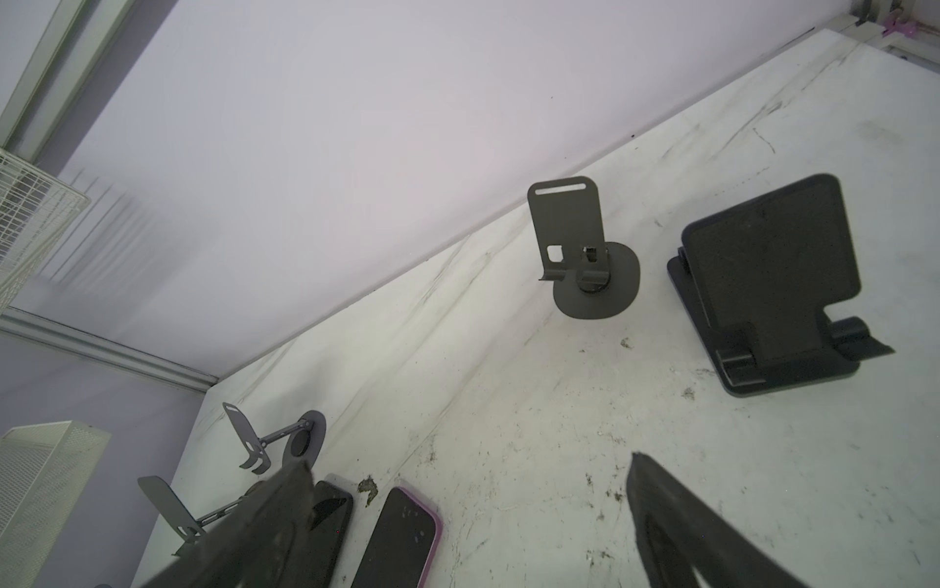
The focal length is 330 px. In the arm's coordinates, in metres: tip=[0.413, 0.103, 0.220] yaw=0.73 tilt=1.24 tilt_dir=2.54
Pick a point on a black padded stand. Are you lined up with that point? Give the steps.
Black padded stand: pixel (762, 266)
Going straight down, the gripper lands at: (629, 532)
Offset right in the image ≈ 0.121 m
Offset up in the image ≈ 0.099 m
Image right, in the arm's axes = (cos(yaw), sin(yaw)) = (cos(0.73), sin(0.73)) = (0.745, 0.667)
Image up, in the arm's axes = (-sin(yaw), cos(yaw)) = (-0.667, 0.745)
Move = offset right * image right + offset up * image up = 0.121 * (0.745, 0.667) + 0.099 * (-0.667, 0.745) = (0.024, 0.154) m
Target = tip + move = (0.413, 0.103) + (0.024, 0.154) = (0.437, 0.257) m
Length of the move = sqrt(0.024^2 + 0.154^2) = 0.156 m
Lined up (within 0.02 m)? 0.156 >= 0.02, so no
